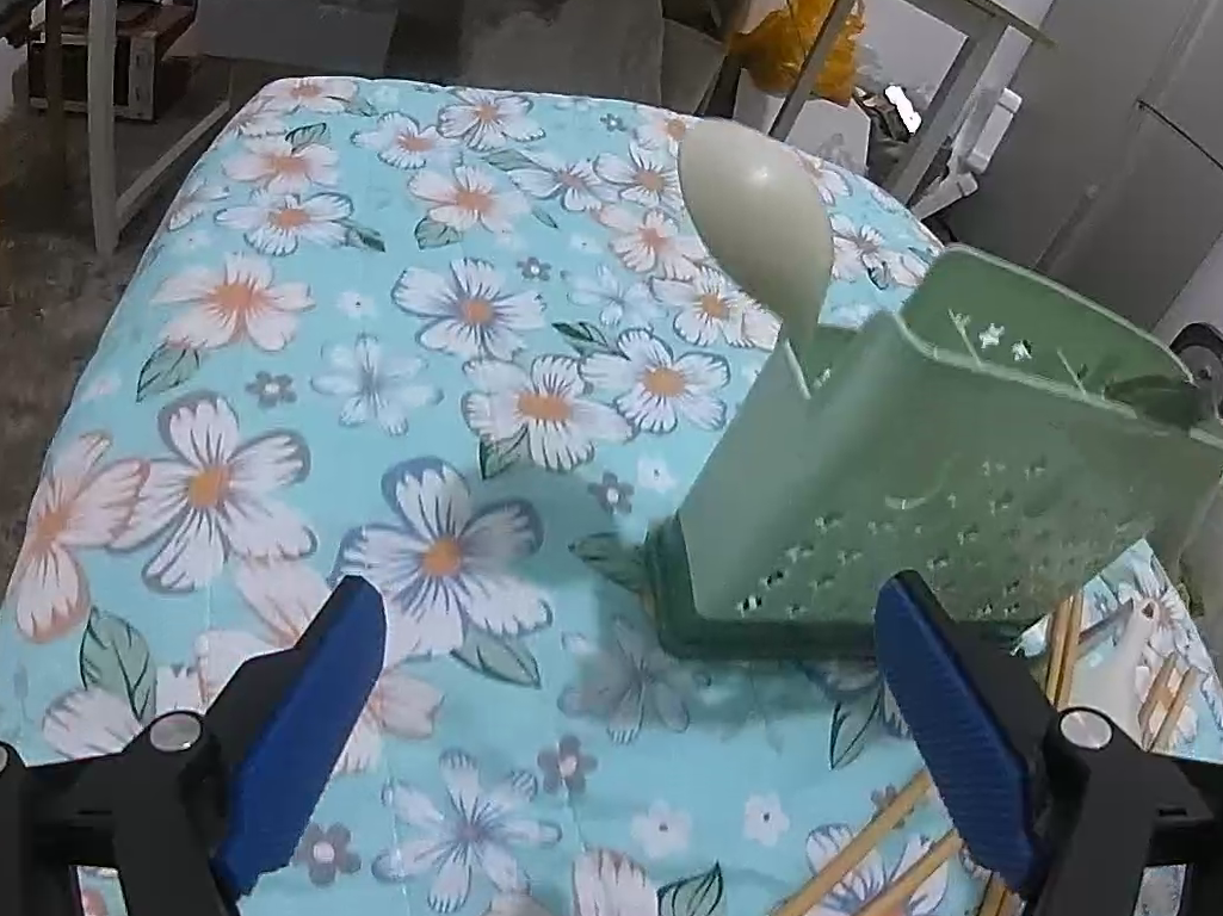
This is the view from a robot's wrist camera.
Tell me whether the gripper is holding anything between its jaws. No, the jaws are open and empty.
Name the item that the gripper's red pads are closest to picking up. The pads are blue, not red; the green container is nearest.
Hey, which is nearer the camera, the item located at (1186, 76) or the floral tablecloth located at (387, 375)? the floral tablecloth
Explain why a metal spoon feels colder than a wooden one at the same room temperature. Metal conducts heat away from your hand faster than wood does.
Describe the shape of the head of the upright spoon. It is a smooth, rounded oval.
